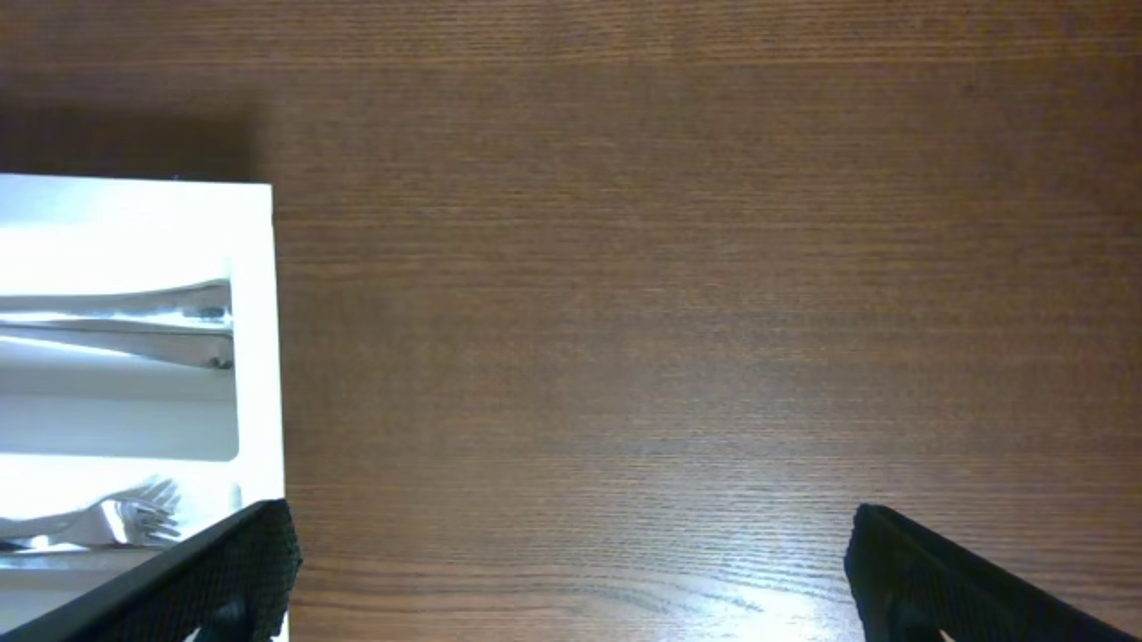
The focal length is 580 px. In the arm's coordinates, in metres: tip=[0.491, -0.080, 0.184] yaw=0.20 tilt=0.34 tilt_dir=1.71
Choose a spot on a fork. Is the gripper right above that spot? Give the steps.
Fork: at (116, 523)
Where the gripper would land: (560, 353)
Offset right in the image ≈ -0.224 m
Offset up in the image ≈ -0.086 m
Image right, in the arm's axes = (cos(yaw), sin(yaw)) = (cos(0.20), sin(0.20)) = (0.980, 0.199)
Image up, in the arm's axes = (-sin(yaw), cos(yaw)) = (-0.199, 0.980)
Move = offset right × image right + offset up × image up = -0.224 × (0.980, 0.199) + (-0.086) × (-0.199, 0.980) = (-0.202, -0.129) m
New position = tip + move = (0.491, -0.080) + (-0.202, -0.129) = (0.289, -0.209) m
Length of the move = √((-0.202)² + (-0.129)²) = 0.240 m
Lined up (within 0.02 m)? 0.240 ≥ 0.02, so no
